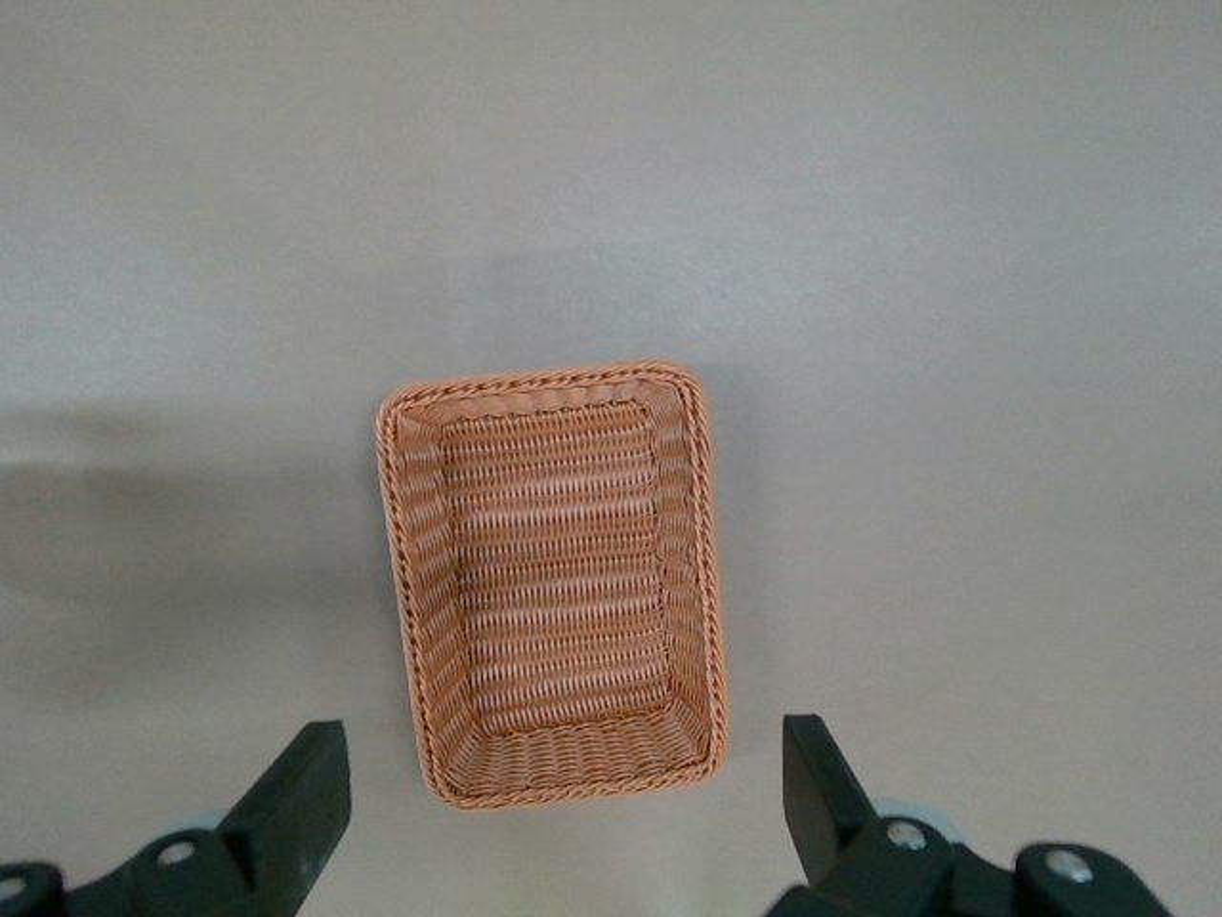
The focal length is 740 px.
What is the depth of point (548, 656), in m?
0.618
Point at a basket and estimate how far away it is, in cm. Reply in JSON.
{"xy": [548, 495], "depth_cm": 59.8}
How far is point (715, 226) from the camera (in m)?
0.578
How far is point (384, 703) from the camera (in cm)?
62.0
